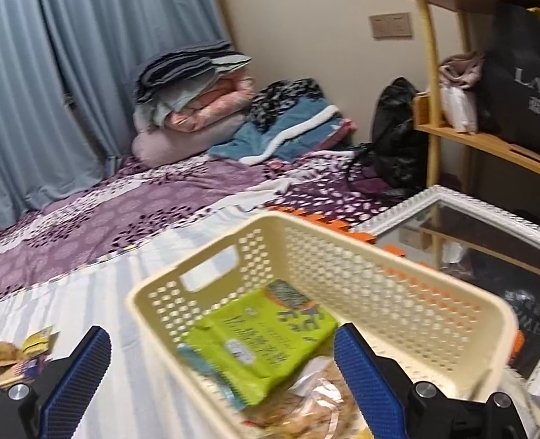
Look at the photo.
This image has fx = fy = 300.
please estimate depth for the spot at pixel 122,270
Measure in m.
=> 0.533
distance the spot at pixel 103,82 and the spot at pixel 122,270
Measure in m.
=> 1.295
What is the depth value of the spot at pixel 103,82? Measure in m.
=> 1.327
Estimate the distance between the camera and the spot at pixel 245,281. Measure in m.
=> 0.350
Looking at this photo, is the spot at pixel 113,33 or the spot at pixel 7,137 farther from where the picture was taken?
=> spot at pixel 113,33
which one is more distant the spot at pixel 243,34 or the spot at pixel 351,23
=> spot at pixel 243,34
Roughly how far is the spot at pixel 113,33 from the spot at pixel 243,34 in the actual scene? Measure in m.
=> 0.742
